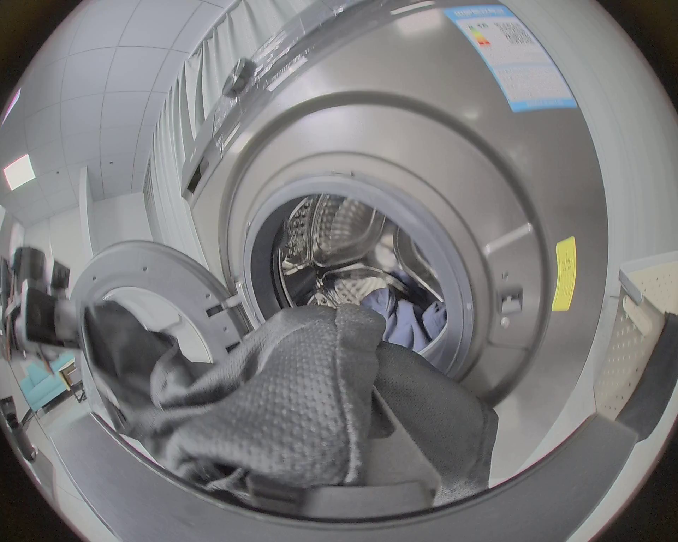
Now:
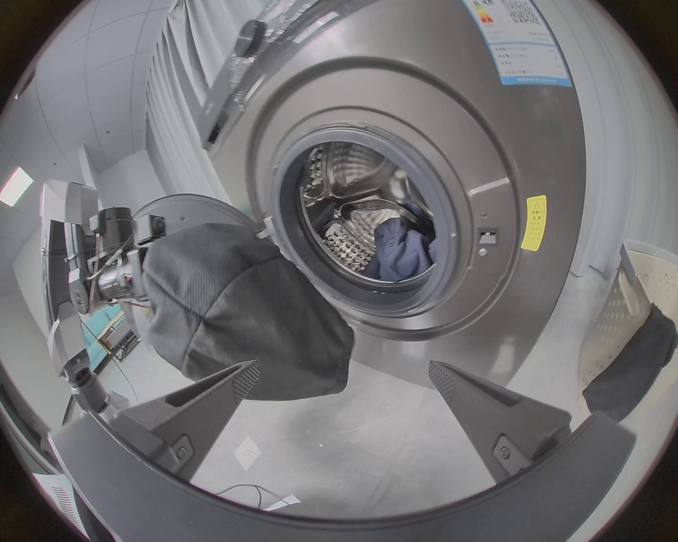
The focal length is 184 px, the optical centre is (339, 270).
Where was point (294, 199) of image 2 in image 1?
[270, 263]
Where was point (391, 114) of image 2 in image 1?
[385, 158]
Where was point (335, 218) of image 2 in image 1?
[317, 288]
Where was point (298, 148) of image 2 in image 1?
[275, 202]
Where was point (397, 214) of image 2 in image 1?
[384, 283]
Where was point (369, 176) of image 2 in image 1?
[354, 243]
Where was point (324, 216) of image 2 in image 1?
[305, 286]
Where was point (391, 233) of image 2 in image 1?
[379, 304]
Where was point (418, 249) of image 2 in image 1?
[412, 322]
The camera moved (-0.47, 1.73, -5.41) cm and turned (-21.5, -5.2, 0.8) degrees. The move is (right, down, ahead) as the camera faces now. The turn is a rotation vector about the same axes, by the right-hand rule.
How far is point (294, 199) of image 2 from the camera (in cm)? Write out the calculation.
Same point in image 1: (270, 263)
Lens distortion: small
Corrected for the turn = (270, 263) rotated by (21.5, 5.2, -0.8) degrees = (283, 192)
Parallax in x = 283 - 294 = -11 px
Pixels from centre = 283 - 339 = -56 px
Depth = (focal length * move right - pixels from centre * move ahead) / parallax = (184 * (-0.47) - (-56) * (-5.41)) / (-11) = (-86.48 - 302.96) / (-11) = -389.44 / (-11) = 35.4 cm
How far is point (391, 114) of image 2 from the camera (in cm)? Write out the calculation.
Same point in image 1: (385, 158)
Lens distortion: too large to triangulate
Depth ≈ 14.2 cm
